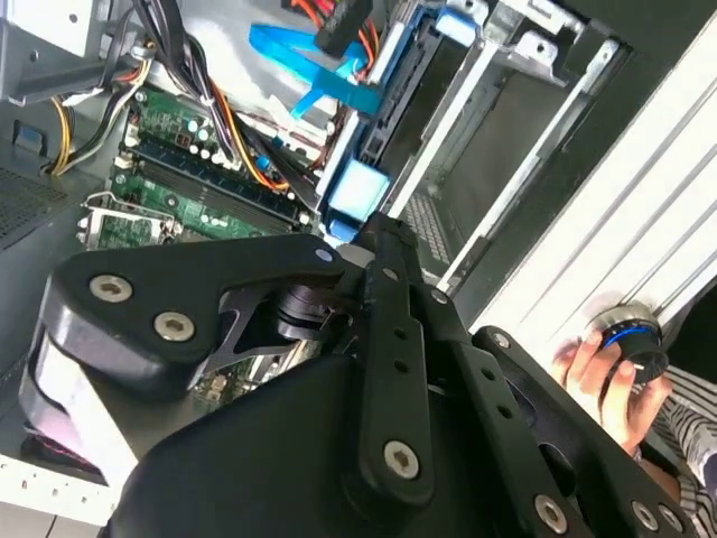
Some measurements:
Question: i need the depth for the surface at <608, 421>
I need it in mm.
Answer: Approx. 427 millimetres.

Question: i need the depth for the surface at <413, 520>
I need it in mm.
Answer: Approx. 66 millimetres.

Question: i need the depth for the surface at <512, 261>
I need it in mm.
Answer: Approx. 218 millimetres.

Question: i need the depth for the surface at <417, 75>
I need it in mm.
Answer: Approx. 198 millimetres.

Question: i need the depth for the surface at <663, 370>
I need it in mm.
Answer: Approx. 415 millimetres.

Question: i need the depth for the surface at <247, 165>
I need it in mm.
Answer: Approx. 307 millimetres.

